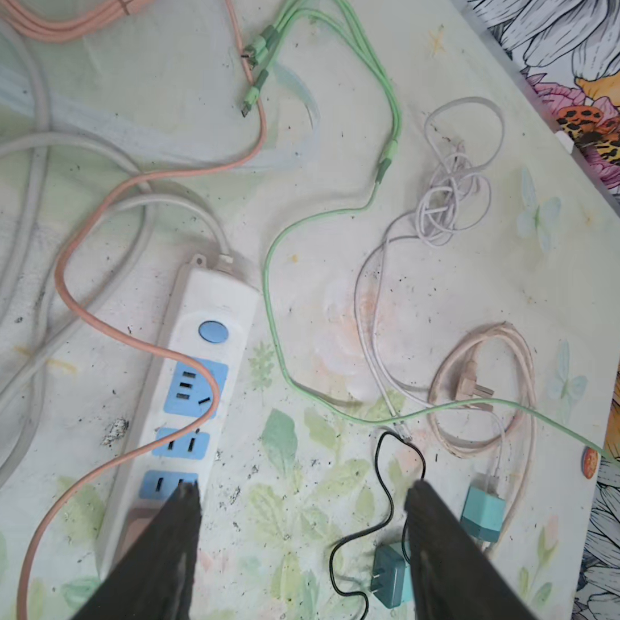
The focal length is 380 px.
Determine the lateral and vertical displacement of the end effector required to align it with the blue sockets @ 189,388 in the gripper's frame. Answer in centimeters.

It's 7.0 cm left and 7.3 cm down in the gripper's frame.

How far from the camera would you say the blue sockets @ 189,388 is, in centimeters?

The depth is 24.1 cm.

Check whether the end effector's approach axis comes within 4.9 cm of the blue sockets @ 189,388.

No.

